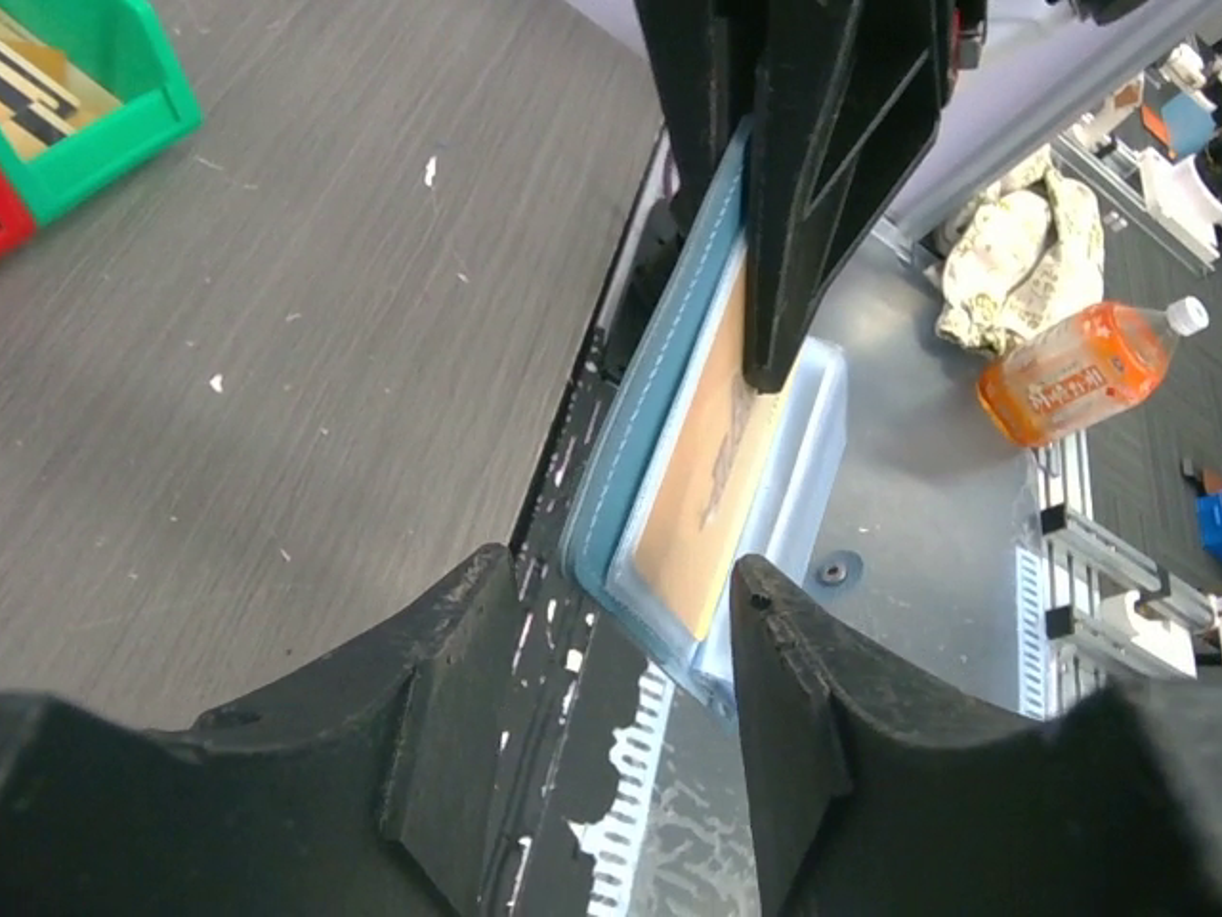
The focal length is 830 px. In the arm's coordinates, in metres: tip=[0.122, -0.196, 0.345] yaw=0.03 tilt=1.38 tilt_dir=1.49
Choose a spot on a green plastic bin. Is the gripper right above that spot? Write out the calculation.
Green plastic bin: pixel (111, 144)
Where the gripper would land: (618, 562)
Offset right in the image ≈ -0.160 m
Offset up in the image ≈ 0.304 m
Image right, in the arm's axes = (cos(yaw), sin(yaw)) = (cos(0.03), sin(0.03)) = (1.000, 0.030)
Image up, in the arm's axes = (-sin(yaw), cos(yaw)) = (-0.030, 1.000)
Move = offset right * image right + offset up * image up = -0.160 * (1.000, 0.030) + 0.304 * (-0.030, 1.000) = (-0.169, 0.299) m
Target = tip + move = (0.122, -0.196) + (-0.169, 0.299) = (-0.047, 0.103) m
Distance to move = sqrt((-0.169)^2 + 0.299^2) = 0.343 m
Lined up (within 0.02 m)? 0.343 >= 0.02, so no
